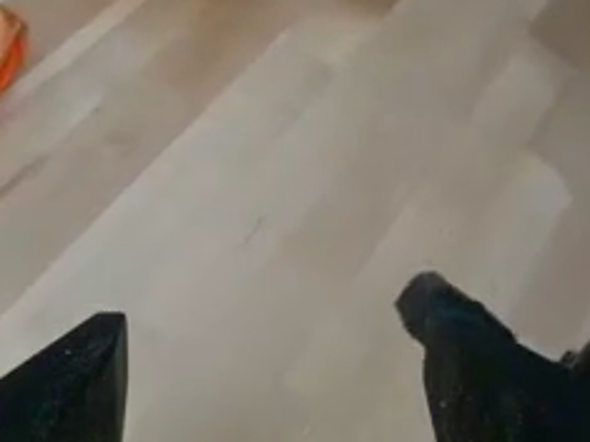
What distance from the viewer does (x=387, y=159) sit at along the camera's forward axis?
22.13 inches

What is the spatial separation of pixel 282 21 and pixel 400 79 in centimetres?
9.5

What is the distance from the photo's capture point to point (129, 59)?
0.52 m

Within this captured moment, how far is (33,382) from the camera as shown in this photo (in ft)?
0.26

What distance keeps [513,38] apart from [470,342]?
60.5cm

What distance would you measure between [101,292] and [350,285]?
15.5 cm

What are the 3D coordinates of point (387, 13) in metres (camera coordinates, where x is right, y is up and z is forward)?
(0.068, 0.156, 0.621)

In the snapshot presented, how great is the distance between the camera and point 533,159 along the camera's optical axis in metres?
0.61

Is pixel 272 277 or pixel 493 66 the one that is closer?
pixel 272 277

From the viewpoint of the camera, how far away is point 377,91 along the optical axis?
1.920 feet

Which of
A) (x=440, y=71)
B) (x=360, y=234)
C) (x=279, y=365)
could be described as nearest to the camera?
(x=279, y=365)

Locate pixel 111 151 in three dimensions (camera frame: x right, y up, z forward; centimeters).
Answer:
(-11.2, 4.2, 48.4)

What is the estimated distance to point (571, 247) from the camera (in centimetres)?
59.3

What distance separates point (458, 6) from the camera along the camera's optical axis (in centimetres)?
65.3

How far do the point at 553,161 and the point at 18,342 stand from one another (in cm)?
40.6

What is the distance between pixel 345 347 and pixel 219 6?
250mm

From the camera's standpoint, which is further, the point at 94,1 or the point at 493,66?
the point at 493,66

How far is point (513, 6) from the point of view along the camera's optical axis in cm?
67.8

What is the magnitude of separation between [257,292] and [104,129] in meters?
0.14

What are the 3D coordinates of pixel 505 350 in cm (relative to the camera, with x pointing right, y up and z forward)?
(2.3, -1.5, 9.6)

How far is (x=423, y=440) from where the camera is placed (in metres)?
0.49

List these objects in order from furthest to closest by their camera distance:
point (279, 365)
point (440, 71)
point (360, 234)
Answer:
point (440, 71)
point (360, 234)
point (279, 365)

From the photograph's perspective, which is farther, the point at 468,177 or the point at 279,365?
the point at 468,177
